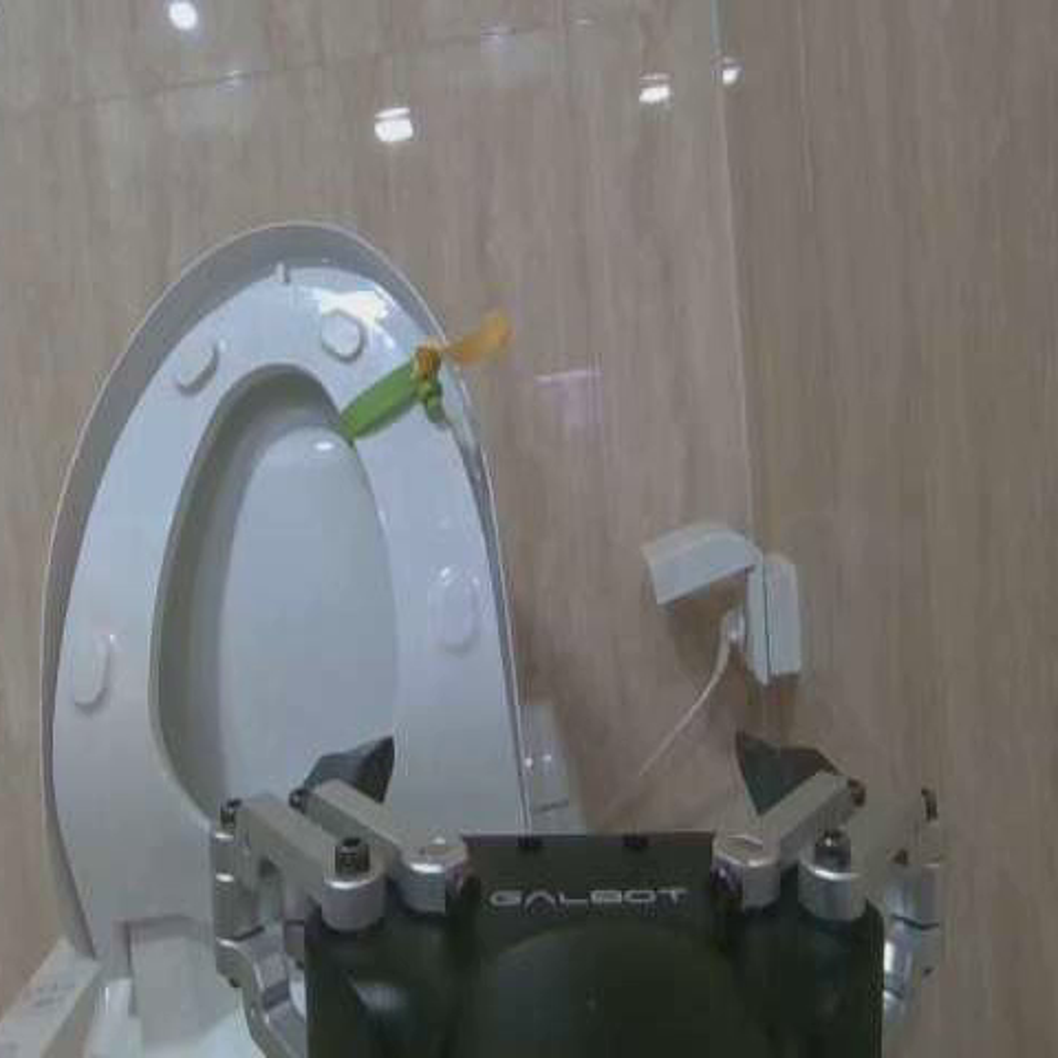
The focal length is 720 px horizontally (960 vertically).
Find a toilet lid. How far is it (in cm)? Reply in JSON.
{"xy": [276, 594], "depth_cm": 63.6}
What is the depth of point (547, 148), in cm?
88.9
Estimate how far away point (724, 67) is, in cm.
87.2
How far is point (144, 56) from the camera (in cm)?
87.4
